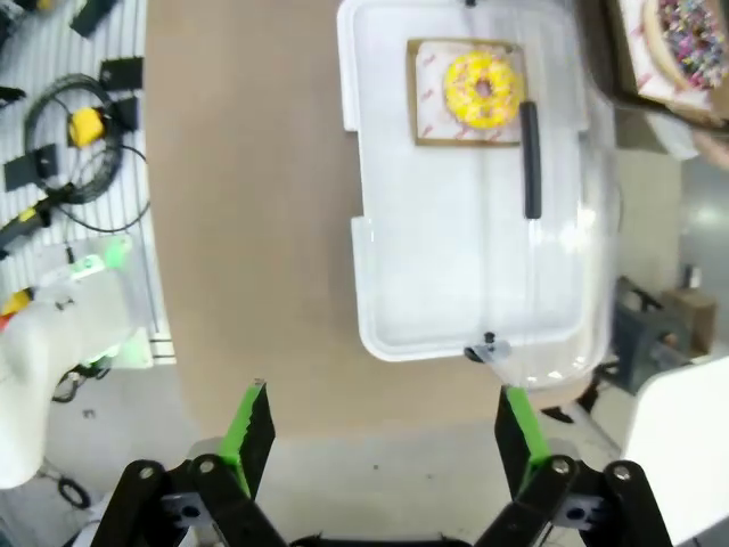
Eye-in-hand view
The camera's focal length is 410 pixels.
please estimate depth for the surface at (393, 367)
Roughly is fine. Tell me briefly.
The estimated depth of the surface at (393, 367) from the camera is 53 centimetres.
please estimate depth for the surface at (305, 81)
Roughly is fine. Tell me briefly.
The estimated depth of the surface at (305, 81) from the camera is 45 centimetres.
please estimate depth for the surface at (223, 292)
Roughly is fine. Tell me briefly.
The estimated depth of the surface at (223, 292) from the camera is 50 centimetres.
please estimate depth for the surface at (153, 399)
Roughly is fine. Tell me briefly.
The estimated depth of the surface at (153, 399) from the camera is 154 centimetres.
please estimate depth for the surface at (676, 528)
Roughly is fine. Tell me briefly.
The estimated depth of the surface at (676, 528) from the camera is 73 centimetres.
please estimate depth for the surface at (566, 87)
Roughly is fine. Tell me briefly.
The estimated depth of the surface at (566, 87) from the camera is 45 centimetres.
